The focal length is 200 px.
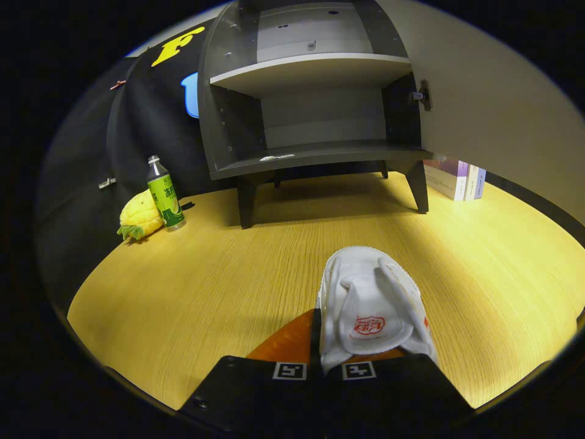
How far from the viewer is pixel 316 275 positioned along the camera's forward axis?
22.6 cm

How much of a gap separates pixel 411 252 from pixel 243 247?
0.251m

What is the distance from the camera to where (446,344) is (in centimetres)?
9.8

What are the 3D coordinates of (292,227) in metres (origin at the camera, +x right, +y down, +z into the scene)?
(0.000, 0.016, 0.349)

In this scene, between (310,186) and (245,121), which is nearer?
(245,121)

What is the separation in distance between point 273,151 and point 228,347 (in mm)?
414

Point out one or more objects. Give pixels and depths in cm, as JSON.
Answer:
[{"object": "wooden table", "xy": [225, 275], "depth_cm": 25.4}]

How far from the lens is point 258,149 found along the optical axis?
1.559 ft

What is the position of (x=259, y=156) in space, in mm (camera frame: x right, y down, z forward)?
(-69, -144, 380)

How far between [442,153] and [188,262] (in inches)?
16.66

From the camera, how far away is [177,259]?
311 millimetres

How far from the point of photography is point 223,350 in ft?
0.470

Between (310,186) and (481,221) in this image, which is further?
(310,186)

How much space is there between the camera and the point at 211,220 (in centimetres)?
45.2

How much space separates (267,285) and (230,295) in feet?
0.158

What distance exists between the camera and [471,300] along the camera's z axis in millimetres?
128

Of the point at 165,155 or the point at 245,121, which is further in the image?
the point at 165,155

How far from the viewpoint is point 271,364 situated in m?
0.064
